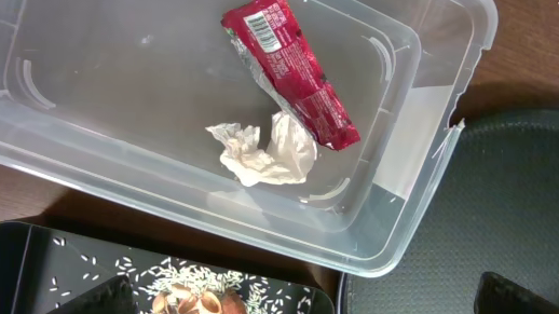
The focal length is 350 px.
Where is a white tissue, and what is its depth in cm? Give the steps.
Position in the image: (280, 166)
Edge pixels: (220, 161), (314, 143)
Size in pixels = sqrt((314 - 220)**2 + (161 - 143)**2) = 96 px
True size ~ 7.7 cm
Distance from the camera = focal length * true size / size in pixels = 350 * 7.7 / 96 = 28.1 cm
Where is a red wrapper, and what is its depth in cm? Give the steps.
Position in the image: (260, 23)
Edge pixels: (249, 3), (326, 146)
Size in pixels = sqrt((326 - 249)**2 + (146 - 3)**2) = 162 px
True size ~ 12.7 cm
Distance from the camera = focal length * true size / size in pixels = 350 * 12.7 / 162 = 27.4 cm
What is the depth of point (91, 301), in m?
0.077
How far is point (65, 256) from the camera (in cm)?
29.3
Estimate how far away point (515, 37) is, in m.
0.320
